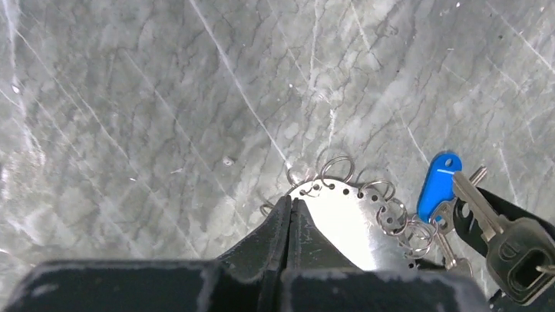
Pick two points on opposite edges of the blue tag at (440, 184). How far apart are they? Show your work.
Physical size ≈ 4.8 cm
Edges: (428, 220), (451, 153)
Apparent size = √((451 − 428)² + (220 − 153)²) = 71 px
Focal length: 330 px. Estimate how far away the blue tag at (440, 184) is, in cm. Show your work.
Distance = focal length × physical size ÷ apparent size = 330 × 4.8 ÷ 71 = 22.3 cm
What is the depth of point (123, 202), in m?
0.188
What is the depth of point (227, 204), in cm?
19.9
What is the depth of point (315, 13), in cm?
17.9
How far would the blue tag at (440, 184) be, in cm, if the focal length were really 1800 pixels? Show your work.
Distance = focal length × physical size ÷ apparent size = 1800 × 4.8 ÷ 71 = 121.7 cm
